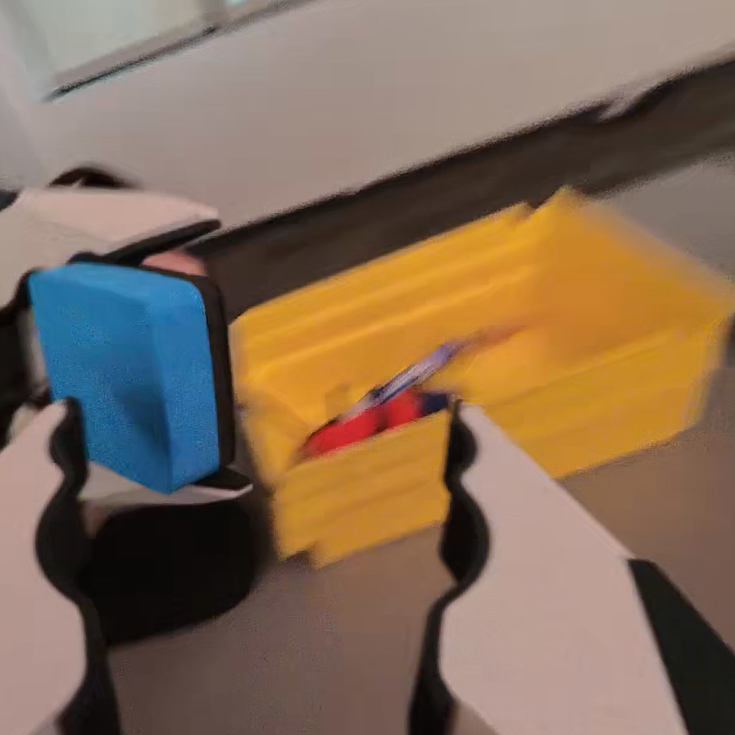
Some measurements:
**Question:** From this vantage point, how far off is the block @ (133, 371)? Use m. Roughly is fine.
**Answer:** approx. 0.14 metres

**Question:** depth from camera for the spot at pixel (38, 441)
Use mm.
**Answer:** approx. 106 millimetres

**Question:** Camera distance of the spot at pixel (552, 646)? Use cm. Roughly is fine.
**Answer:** approx. 8 centimetres

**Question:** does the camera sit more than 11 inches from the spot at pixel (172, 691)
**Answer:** yes

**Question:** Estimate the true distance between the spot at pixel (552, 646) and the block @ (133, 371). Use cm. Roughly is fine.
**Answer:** approx. 10 centimetres

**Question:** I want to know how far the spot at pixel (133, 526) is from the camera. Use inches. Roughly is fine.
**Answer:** approx. 19 inches

